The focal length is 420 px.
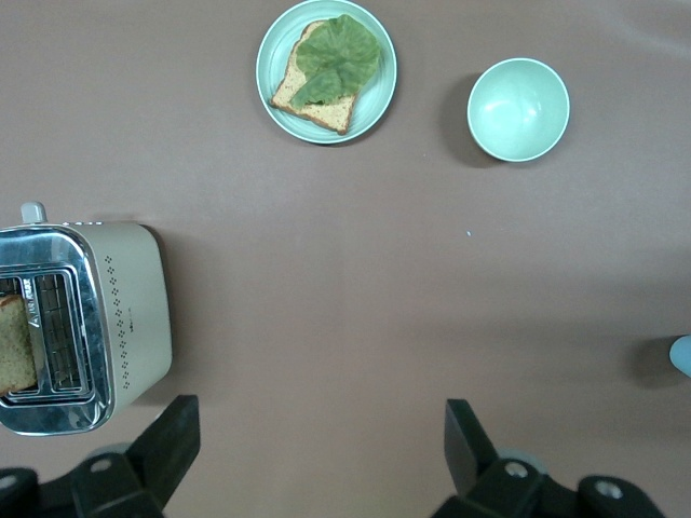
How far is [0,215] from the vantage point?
2.121 ft

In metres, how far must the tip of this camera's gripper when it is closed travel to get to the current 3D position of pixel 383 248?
0.479

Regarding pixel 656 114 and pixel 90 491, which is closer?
pixel 90 491

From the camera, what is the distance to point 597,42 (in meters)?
0.591

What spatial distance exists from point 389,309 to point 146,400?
1.370 ft

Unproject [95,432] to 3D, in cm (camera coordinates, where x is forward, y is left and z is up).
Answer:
(67.8, 41.4, -27.6)

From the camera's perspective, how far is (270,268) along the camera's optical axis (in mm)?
640

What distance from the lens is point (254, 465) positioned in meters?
0.674

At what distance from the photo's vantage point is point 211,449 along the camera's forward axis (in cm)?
67.4

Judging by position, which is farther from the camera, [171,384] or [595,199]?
[171,384]

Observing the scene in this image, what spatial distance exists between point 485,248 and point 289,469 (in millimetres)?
467

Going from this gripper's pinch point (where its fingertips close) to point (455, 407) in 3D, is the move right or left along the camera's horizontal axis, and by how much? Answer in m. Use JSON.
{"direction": "right", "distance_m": 0.046}

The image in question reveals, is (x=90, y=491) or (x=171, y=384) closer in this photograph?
(x=90, y=491)

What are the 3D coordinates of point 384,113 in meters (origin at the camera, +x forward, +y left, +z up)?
(0.612, -0.053, 0.220)

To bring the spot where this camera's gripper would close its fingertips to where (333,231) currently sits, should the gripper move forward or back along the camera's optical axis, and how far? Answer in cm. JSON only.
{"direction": "forward", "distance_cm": 46.7}

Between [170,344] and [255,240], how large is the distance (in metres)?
0.208

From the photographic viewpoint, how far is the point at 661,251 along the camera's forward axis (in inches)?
24.28

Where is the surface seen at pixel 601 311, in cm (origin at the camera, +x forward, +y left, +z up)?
(62.9, -38.3, -7.2)

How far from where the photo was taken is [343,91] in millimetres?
580

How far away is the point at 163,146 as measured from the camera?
0.627 meters

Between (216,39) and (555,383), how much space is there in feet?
2.386

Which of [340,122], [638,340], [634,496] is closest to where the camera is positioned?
[634,496]

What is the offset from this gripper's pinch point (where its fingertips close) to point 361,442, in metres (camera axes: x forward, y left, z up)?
(0.499, -0.030, -0.223)

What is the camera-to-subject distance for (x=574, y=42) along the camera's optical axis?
0.592 meters

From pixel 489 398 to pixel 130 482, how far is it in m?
0.635

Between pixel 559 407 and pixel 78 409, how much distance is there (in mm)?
672

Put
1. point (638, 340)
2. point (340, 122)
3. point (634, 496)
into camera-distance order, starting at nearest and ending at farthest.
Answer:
1. point (634, 496)
2. point (340, 122)
3. point (638, 340)
